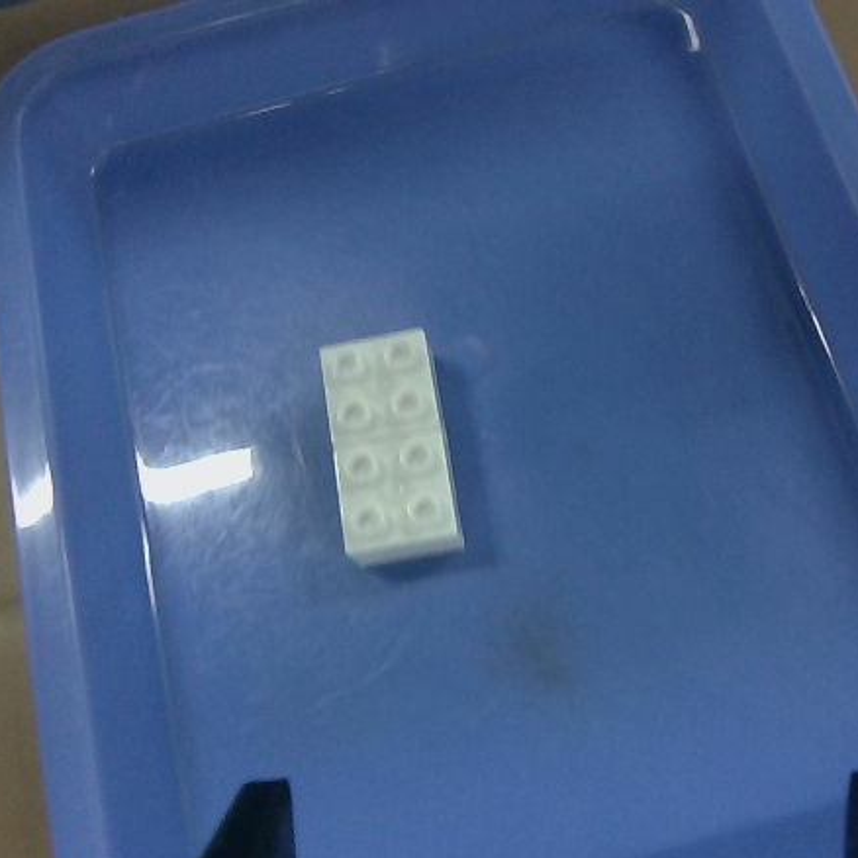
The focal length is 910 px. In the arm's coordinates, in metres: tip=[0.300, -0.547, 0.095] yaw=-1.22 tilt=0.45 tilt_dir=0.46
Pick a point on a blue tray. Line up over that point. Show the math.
Blue tray: pixel (761, 569)
Where the gripper would land: (563, 793)
Offset right in the image: about 0.059 m
Offset up in the image: about 0.059 m
Image right, in the arm's axes = (cos(yaw), sin(yaw)) = (cos(-1.22), sin(-1.22)) = (0.344, -0.939)
Image up, in the arm's axes = (-sin(yaw), cos(yaw)) = (0.939, 0.344)
Move = offset right * image right + offset up * image up = 0.059 * (0.344, -0.939) + 0.059 * (0.939, 0.344) = (0.076, -0.035) m
Goal = tip + move = (0.300, -0.547) + (0.076, -0.035) = (0.376, -0.582) m
Distance to move = sqrt(0.076^2 + (-0.035)^2) = 0.084 m
Already lined up (within 0.02 m)? 0.084 >= 0.02, so no
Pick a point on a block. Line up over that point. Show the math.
Block: pixel (386, 429)
Where the gripper would land: (563, 793)
Offset right in the image: about -0.047 m
Offset up in the image: about 0.099 m
Image right, in the arm's axes = (cos(yaw), sin(yaw)) = (cos(-1.22), sin(-1.22)) = (0.344, -0.939)
Image up, in the arm's axes = (-sin(yaw), cos(yaw)) = (0.939, 0.344)
Move = offset right * image right + offset up * image up = -0.047 * (0.344, -0.939) + 0.099 * (0.939, 0.344) = (0.077, 0.078) m
Goal = tip + move = (0.300, -0.547) + (0.077, 0.078) = (0.377, -0.469) m
Distance to move = sqrt(0.077^2 + 0.078^2) = 0.110 m
Already lined up (within 0.02 m)? 0.110 >= 0.02, so no
